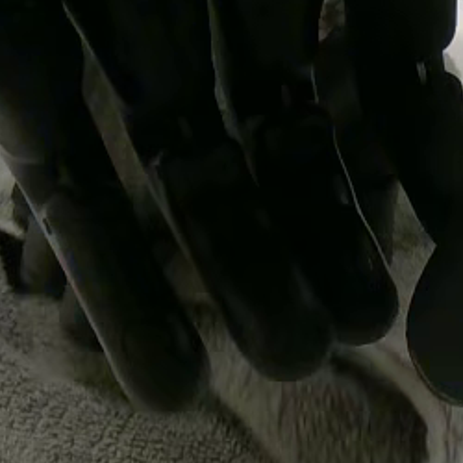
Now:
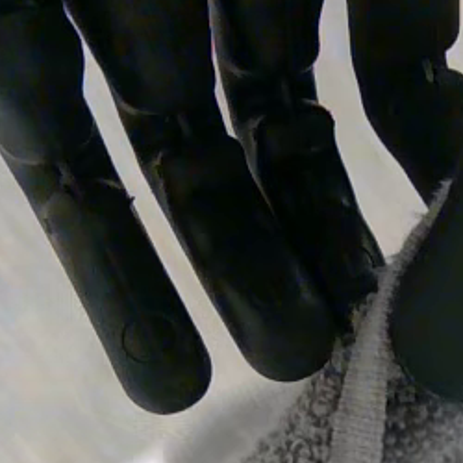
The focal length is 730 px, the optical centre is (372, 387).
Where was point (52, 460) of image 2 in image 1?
out of view
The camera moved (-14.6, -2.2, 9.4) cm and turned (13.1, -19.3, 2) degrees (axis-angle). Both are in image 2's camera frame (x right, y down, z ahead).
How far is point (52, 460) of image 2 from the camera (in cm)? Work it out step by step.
In image 1: out of view, so can't triangulate
Depth by eye ≈ 61.1 cm
